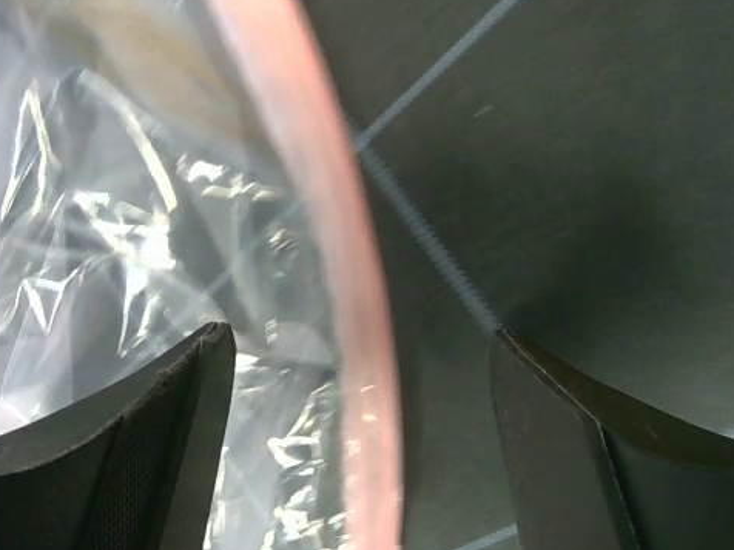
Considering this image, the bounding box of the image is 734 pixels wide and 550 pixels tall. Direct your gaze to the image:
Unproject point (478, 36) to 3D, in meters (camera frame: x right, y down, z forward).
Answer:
(0.026, -0.055, 0.138)

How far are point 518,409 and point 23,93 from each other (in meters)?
0.194

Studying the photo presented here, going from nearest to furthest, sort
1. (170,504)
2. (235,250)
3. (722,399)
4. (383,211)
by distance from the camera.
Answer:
(170,504)
(722,399)
(383,211)
(235,250)

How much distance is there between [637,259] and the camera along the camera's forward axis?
13.4cm

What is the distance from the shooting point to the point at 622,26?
0.125 m

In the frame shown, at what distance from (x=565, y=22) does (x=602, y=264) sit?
0.054 m

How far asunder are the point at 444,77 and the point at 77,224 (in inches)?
5.26

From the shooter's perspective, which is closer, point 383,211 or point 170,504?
point 170,504

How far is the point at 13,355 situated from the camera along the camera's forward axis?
0.729ft

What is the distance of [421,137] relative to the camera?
5.93 inches

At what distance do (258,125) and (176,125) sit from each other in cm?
3.0

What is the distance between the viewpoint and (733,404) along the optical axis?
132 mm

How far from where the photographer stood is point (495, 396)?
0.466 feet

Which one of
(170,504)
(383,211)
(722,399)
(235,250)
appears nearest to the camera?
(170,504)

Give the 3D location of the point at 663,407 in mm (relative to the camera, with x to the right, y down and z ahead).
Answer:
(69, 31, 139)

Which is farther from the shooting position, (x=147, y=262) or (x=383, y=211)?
(x=147, y=262)

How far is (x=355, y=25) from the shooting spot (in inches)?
5.96

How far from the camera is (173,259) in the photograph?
192 mm

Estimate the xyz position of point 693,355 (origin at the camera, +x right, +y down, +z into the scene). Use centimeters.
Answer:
(7.3, 1.8, 13.3)

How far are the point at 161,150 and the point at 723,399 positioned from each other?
16.6 centimetres

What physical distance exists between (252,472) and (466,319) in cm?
9.2

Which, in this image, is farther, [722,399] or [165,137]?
[165,137]

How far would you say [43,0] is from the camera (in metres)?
0.193
